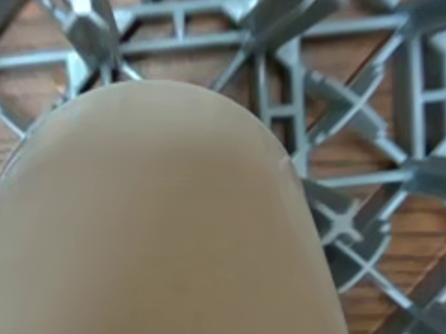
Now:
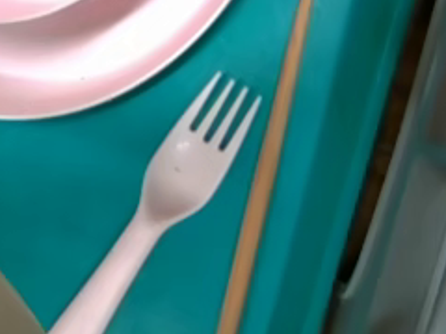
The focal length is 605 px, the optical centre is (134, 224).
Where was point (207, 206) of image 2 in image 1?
out of view
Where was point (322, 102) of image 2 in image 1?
out of view
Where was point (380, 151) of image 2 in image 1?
out of view
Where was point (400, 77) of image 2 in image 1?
out of view
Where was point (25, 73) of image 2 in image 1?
out of view
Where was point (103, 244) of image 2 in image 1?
out of view
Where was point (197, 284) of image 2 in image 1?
out of view
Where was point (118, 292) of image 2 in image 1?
out of view
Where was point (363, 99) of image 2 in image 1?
out of view
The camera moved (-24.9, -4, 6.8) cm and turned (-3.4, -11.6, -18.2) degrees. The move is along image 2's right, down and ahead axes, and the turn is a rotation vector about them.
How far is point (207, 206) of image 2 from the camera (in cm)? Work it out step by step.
Same point in image 1: out of view, so can't triangulate
Depth by eye ~ 21.8 cm
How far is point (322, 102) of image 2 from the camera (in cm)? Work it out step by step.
Same point in image 1: out of view, so can't triangulate
Depth by eye ~ 20.3 cm
